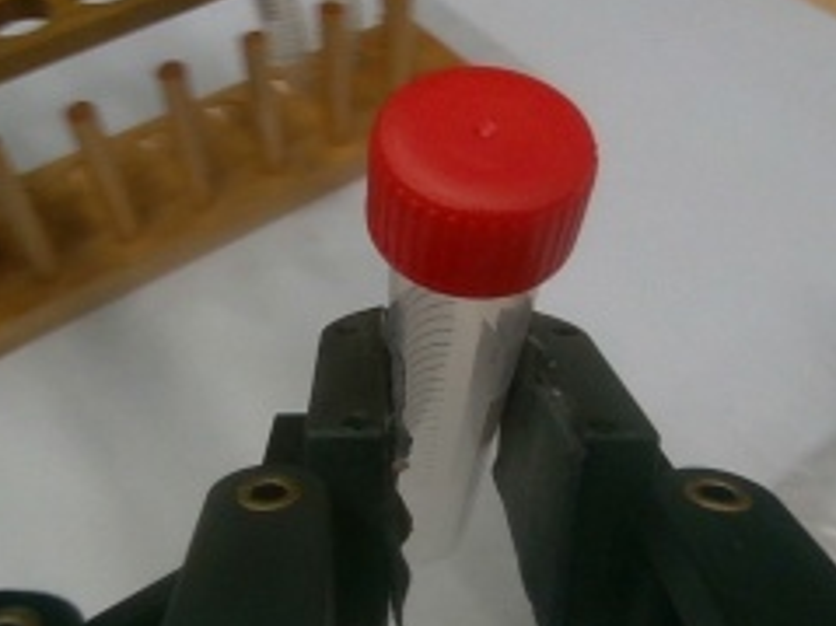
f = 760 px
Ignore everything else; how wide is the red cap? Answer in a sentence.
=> The true width of the red cap is 0.6 inches.
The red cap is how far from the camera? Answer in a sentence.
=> The red cap appears at a camera distance of 2.2 inches.
